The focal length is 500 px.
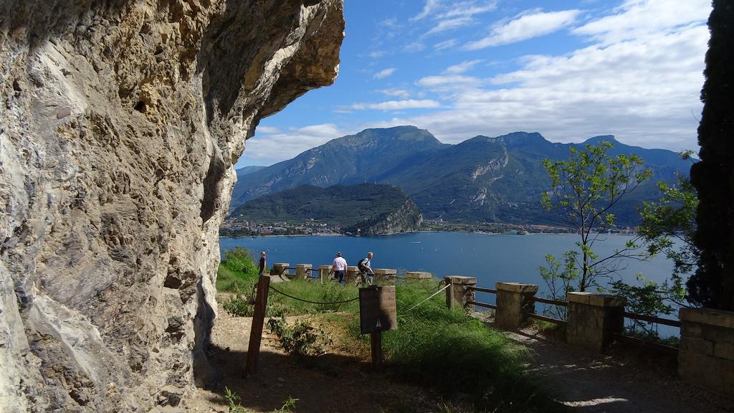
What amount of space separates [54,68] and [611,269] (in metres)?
14.9

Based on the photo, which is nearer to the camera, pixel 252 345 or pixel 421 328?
pixel 252 345

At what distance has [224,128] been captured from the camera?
306 inches

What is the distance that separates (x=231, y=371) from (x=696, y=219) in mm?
7964

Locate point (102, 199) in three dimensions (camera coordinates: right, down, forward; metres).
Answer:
(-2.23, -0.06, 4.18)

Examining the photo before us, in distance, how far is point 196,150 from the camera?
5973 millimetres

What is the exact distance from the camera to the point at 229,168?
9.27m

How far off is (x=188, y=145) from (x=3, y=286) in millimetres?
3127

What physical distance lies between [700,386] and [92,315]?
7.66 meters

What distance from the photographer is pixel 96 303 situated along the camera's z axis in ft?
13.3

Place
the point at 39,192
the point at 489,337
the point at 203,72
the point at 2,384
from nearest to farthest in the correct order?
the point at 2,384 → the point at 39,192 → the point at 203,72 → the point at 489,337

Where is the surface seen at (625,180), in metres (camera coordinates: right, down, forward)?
(7.36, -0.75, 14.12)

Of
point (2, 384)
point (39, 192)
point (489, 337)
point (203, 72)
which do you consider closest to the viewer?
point (2, 384)

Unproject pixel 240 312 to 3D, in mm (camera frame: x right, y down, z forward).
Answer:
(-2936, 2454, 11500)

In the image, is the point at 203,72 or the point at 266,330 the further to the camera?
the point at 266,330

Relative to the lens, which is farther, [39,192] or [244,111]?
[244,111]

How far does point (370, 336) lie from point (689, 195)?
737 centimetres

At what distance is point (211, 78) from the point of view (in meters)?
6.73

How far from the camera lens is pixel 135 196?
4645 mm

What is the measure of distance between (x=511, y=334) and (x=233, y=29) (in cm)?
827

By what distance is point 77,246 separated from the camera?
12.6 ft

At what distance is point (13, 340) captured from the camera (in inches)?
116

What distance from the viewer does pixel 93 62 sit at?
13.8 ft
